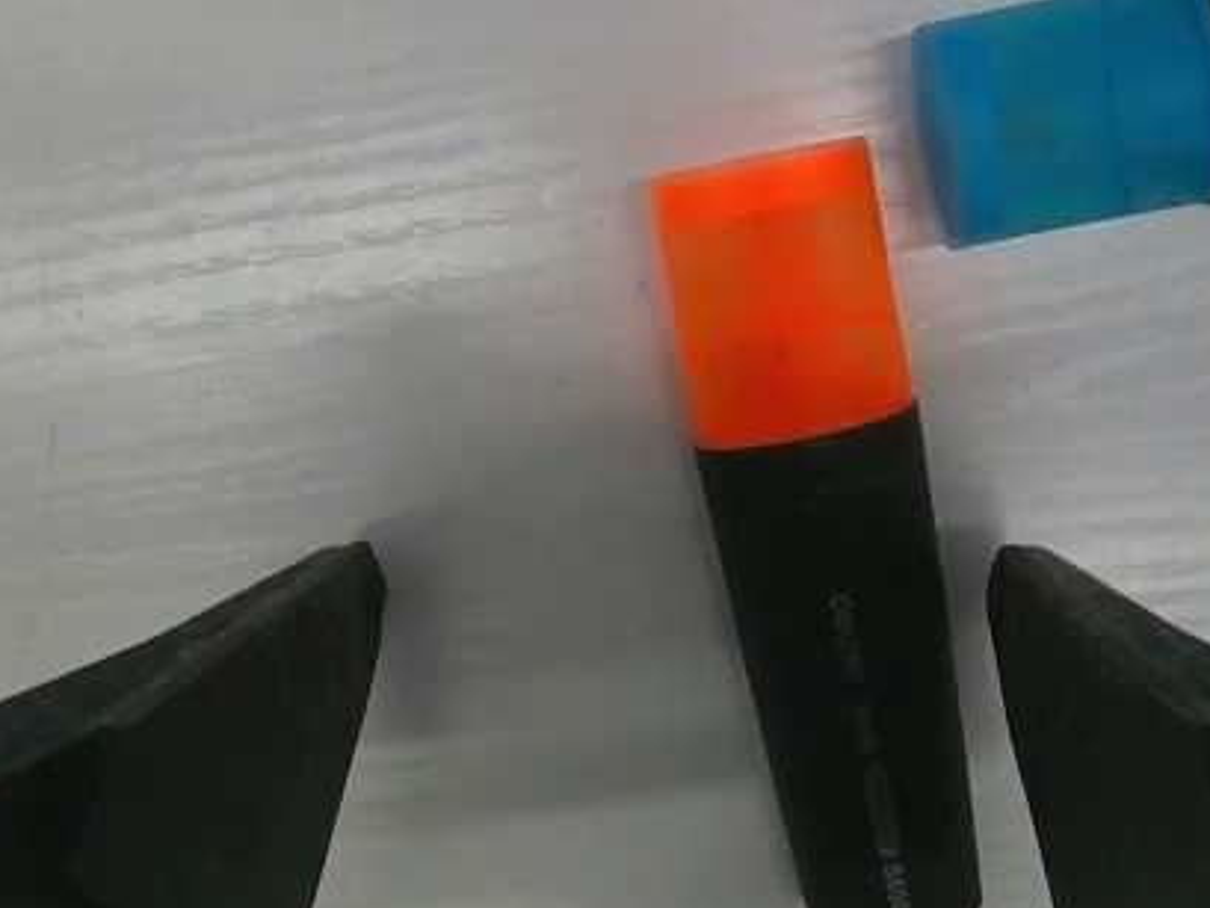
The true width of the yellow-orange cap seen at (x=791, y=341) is 2.5 cm.
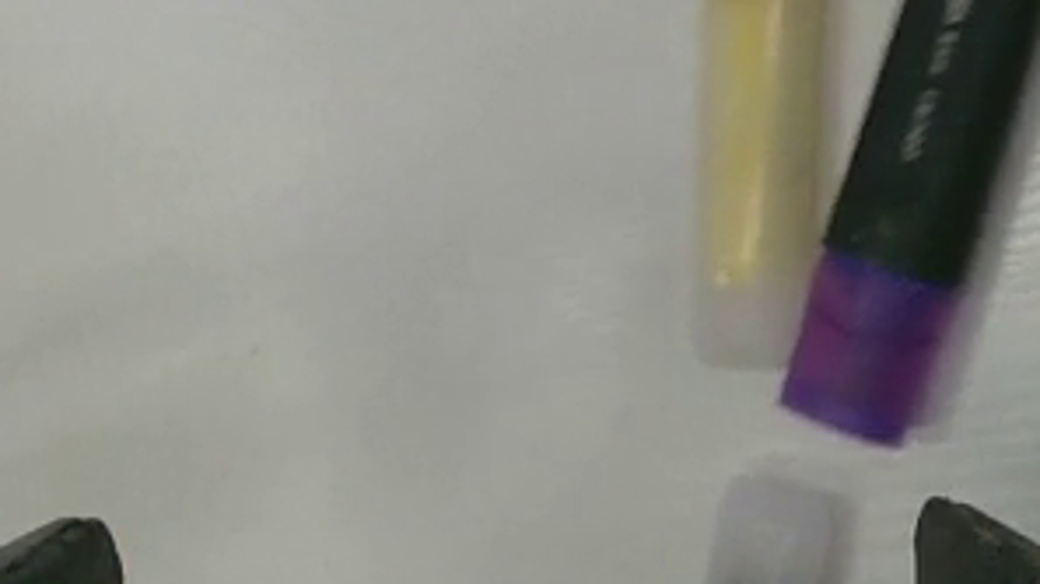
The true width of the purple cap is 2.5 cm.
